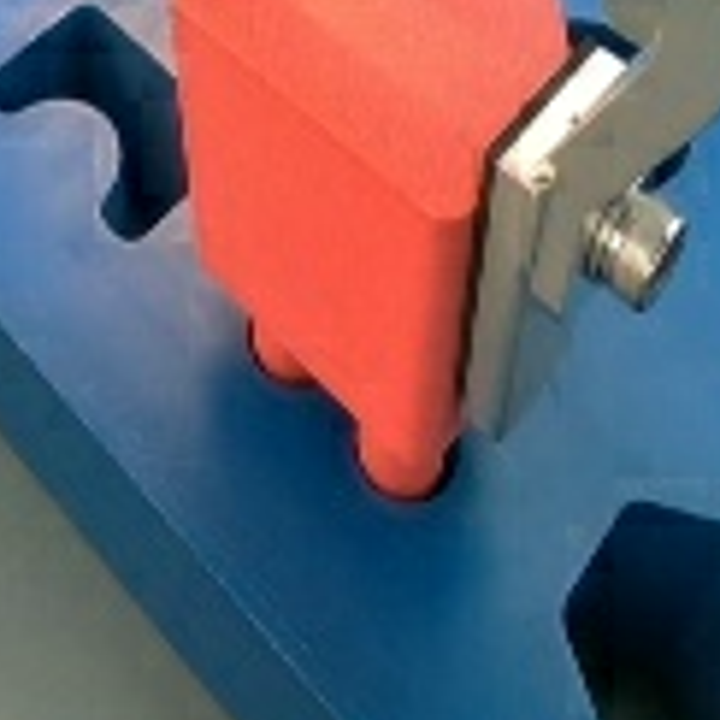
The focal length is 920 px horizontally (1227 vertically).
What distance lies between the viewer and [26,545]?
0.666 feet

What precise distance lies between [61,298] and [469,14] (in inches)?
3.51

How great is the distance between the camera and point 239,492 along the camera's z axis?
15.9 centimetres

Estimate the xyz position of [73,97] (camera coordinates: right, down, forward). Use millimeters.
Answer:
(-69, -48, 222)

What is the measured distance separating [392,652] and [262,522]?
28mm

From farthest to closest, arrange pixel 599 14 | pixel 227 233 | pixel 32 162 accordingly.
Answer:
1. pixel 599 14
2. pixel 32 162
3. pixel 227 233

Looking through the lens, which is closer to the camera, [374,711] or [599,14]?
[374,711]

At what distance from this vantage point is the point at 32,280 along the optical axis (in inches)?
6.93

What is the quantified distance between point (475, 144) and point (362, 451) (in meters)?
0.057

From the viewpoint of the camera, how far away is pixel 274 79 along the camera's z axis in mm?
122

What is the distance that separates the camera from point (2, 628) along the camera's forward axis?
0.194 metres

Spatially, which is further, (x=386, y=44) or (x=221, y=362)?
(x=221, y=362)

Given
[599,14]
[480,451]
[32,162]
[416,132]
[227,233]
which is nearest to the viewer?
[416,132]

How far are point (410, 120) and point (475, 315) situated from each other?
2.1 centimetres

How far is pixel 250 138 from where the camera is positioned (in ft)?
0.424

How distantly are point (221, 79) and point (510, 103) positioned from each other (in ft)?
0.130

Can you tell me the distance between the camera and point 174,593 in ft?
0.575

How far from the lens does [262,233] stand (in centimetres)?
13.7

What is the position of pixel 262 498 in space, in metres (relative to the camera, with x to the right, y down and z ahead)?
(-0.017, 0.018, 0.159)

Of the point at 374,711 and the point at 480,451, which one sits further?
the point at 480,451

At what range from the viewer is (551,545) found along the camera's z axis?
0.524 ft

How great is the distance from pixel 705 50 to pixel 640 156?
0.012 metres

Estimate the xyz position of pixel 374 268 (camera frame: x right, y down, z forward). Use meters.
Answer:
(0.002, -0.009, 0.122)
